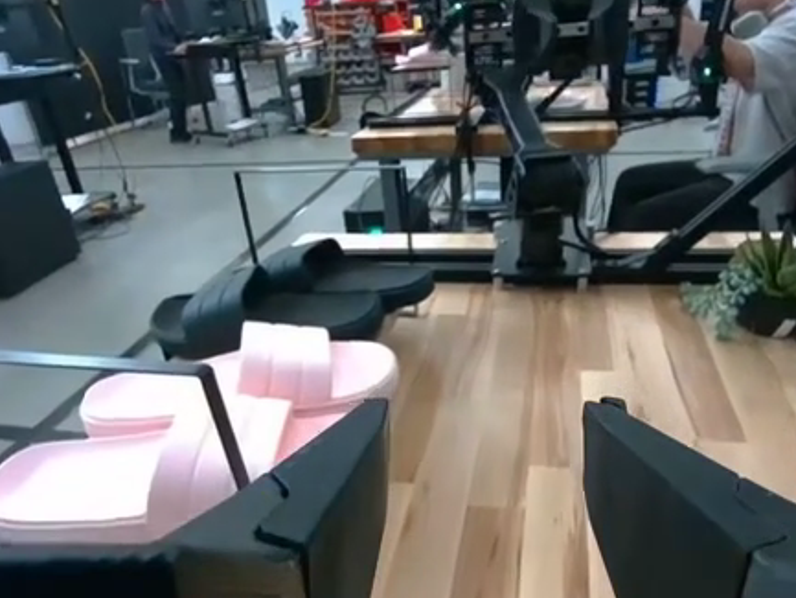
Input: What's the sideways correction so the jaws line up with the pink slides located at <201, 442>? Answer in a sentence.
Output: Seen from the wrist camera, the pink slides located at <201, 442> is offset from the fingertips by 16.3cm to the left.
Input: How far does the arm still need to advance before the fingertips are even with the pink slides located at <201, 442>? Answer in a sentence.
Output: To be level with the pink slides located at <201, 442>, the gripper must still advance 23.0cm.
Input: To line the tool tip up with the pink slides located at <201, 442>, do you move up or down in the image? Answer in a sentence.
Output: To point right at the pink slides located at <201, 442>, the image-frame shift for the gripper is down.
